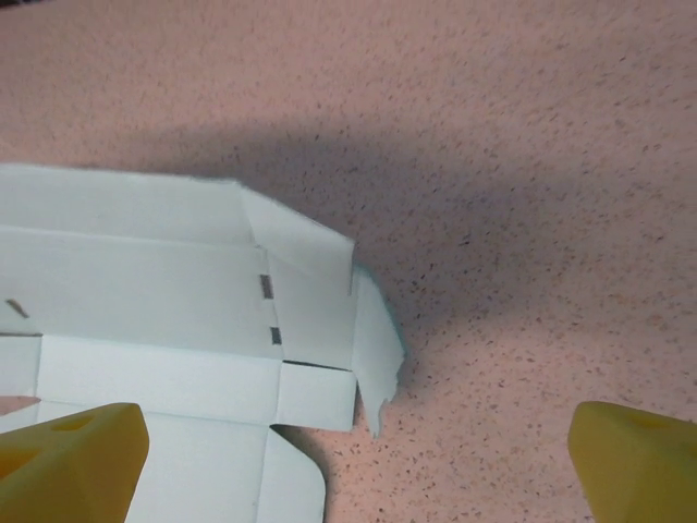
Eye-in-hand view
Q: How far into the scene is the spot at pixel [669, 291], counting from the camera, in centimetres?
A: 24.0 centimetres.
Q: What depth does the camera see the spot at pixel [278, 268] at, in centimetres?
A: 18.1 centimetres.
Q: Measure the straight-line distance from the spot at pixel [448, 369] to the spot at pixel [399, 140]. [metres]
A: 0.173 metres.
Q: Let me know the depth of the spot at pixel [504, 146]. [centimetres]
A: 29.9 centimetres.
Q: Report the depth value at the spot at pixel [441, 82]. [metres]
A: 0.334 metres.
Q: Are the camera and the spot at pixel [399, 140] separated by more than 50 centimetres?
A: No.
